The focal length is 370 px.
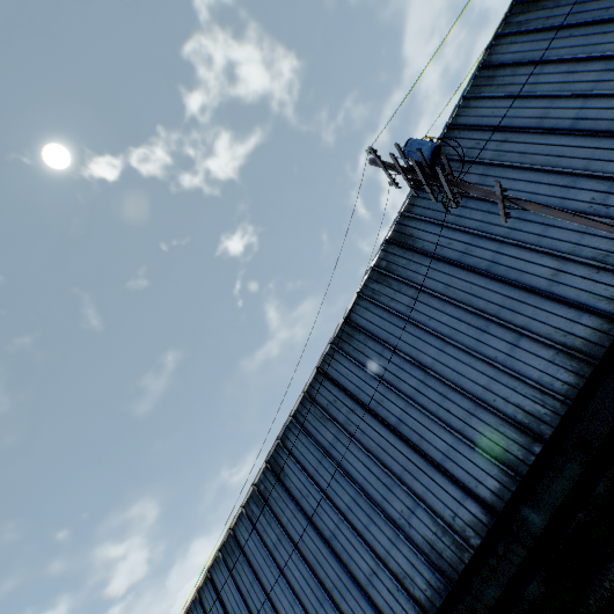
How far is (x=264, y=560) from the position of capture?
17591 mm

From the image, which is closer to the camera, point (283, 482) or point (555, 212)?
point (555, 212)

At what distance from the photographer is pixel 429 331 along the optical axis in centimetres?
1529

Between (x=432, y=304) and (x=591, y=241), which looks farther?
(x=432, y=304)

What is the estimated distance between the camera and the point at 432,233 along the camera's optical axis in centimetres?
1650

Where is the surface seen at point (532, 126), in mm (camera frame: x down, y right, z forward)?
(-7047, 8874, 14866)

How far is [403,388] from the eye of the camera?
50.3 feet

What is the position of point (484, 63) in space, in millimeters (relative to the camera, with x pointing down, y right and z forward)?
(-10981, 8064, 17203)

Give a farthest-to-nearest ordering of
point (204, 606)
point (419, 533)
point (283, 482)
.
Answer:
point (204, 606) > point (283, 482) > point (419, 533)

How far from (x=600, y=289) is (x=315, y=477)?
13.4m

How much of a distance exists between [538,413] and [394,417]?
5.20 metres

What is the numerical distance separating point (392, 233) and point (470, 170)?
4149 millimetres

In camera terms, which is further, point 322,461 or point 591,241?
point 322,461

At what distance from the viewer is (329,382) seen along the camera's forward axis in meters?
18.0

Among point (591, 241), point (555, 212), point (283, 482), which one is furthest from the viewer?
point (283, 482)

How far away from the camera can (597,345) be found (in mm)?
11467

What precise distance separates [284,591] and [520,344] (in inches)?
582

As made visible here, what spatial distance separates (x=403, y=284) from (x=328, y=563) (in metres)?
12.5

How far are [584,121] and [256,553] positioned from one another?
23132mm

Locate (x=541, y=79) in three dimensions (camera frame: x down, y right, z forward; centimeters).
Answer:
(-905, 938, 1517)

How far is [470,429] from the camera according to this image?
43.2ft

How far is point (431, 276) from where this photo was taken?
15.9m

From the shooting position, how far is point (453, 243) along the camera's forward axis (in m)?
15.7
